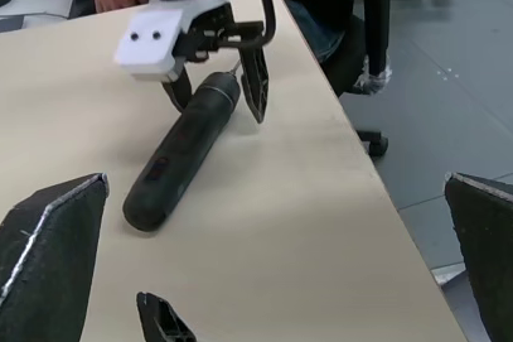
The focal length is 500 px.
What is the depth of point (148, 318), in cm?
17.9
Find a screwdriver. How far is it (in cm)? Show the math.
Location: (153, 198)
Edges: (168, 135), (204, 158)
Size in pixels = √((204 − 168)² + (158 − 135)²) = 43 px
Real size ≈ 3.4 cm
Distance = focal length × real size / size in pixels = 500 × 3.4 / 43 = 39.5 cm
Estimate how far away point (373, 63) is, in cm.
89.1
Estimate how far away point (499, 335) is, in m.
0.084
